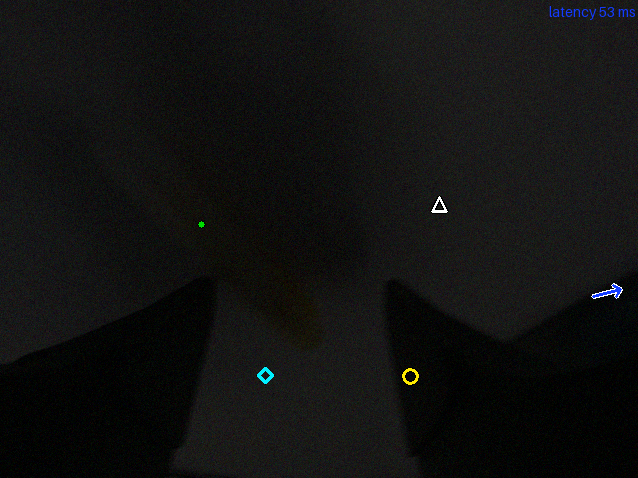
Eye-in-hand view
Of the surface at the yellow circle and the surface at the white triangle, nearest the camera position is the surface at the yellow circle.
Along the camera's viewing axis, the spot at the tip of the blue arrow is 20.8 cm out.
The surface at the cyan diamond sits 22.8 cm from the camera.
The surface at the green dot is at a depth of 12.6 cm.
